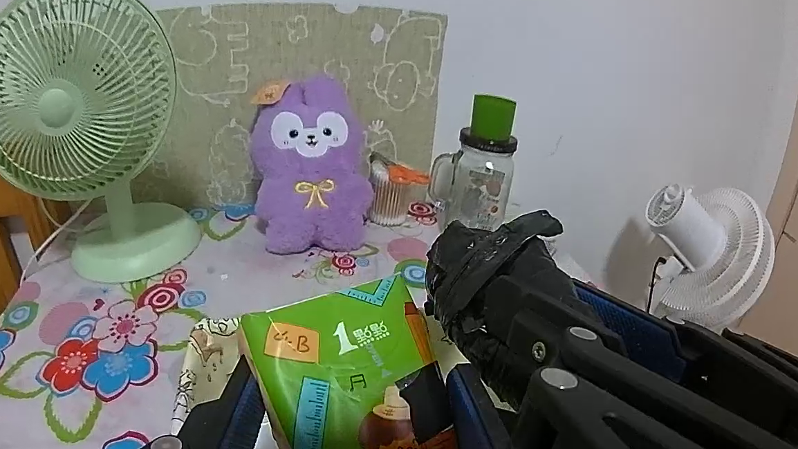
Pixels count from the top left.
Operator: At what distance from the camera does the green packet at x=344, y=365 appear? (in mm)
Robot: Somewhere near 103 mm.
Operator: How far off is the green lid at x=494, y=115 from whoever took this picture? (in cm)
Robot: It's 45.3 cm away.
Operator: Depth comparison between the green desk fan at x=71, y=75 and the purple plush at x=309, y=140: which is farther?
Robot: The purple plush is deeper.
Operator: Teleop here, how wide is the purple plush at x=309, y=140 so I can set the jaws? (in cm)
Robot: I'd say 12.5 cm.
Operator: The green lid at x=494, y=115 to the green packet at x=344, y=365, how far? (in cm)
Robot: About 43.0 cm.
